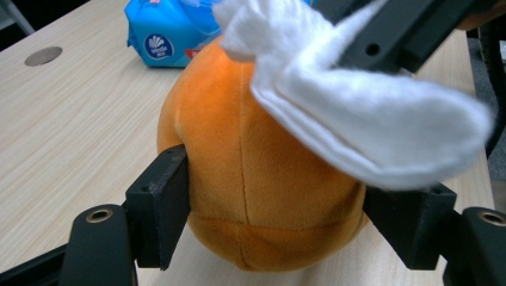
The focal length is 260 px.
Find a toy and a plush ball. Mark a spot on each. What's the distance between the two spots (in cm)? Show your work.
Toy: at (282, 169), depth ≈ 7.3 cm
Plush ball: at (276, 215), depth ≈ 7.7 cm
Gap across the image ≈ 1.4 cm
Depth gap = 7.7 - 7.3 = 0.4 cm
Distance = √(gap across the image² + depth gap²) = √(1.4² + 0.4²) = 1.5 cm
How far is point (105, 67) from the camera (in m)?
0.32
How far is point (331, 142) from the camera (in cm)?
5.0
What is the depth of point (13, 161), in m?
0.24
